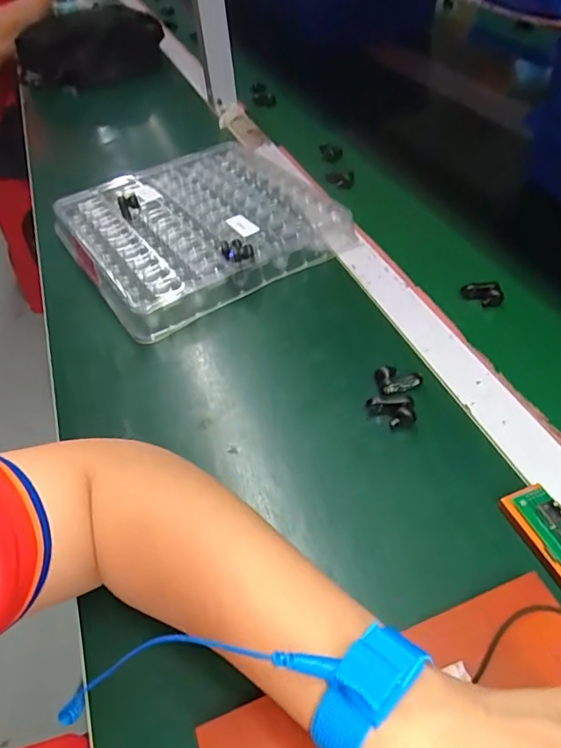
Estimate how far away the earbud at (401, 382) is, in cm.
40.1
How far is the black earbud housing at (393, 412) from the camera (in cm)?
37.9
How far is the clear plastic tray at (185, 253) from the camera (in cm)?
58.0
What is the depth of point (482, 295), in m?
0.46
